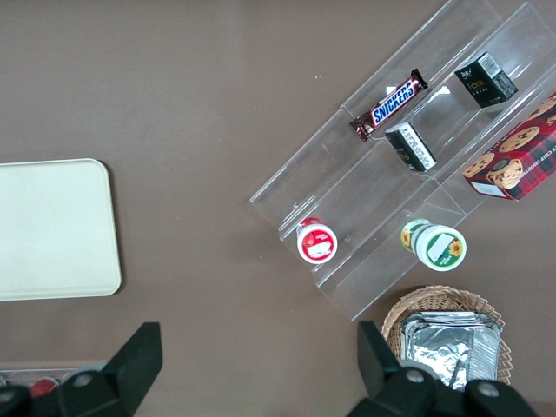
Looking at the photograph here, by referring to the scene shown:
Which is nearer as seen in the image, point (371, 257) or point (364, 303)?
point (364, 303)

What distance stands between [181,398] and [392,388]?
2.314 feet

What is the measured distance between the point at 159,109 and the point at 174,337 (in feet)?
1.39

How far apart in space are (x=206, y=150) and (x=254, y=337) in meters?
0.36

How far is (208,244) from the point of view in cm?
63.6

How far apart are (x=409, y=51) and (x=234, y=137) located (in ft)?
1.07

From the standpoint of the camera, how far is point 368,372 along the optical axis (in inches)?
4.80

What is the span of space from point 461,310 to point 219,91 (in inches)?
22.65

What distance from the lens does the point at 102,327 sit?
664 mm

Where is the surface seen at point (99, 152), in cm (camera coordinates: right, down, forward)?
(-32.5, -9.5, 61.2)

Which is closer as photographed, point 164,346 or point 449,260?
point 449,260

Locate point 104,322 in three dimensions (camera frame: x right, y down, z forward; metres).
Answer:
(-0.341, 0.223, 0.662)

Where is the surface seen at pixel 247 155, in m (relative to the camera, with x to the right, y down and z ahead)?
(-0.064, -0.090, 0.611)

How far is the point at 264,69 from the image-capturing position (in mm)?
589

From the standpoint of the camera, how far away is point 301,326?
656 millimetres

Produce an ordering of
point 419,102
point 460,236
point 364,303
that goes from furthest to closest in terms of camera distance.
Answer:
point 364,303, point 419,102, point 460,236

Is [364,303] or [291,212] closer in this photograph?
[364,303]

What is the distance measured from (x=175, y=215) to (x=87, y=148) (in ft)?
0.62

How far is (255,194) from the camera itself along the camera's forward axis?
620 mm

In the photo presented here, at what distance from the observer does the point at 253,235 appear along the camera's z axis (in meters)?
0.63

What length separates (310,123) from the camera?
601mm

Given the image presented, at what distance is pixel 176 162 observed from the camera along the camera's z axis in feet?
2.01

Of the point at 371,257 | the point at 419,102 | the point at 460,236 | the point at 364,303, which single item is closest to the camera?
the point at 460,236
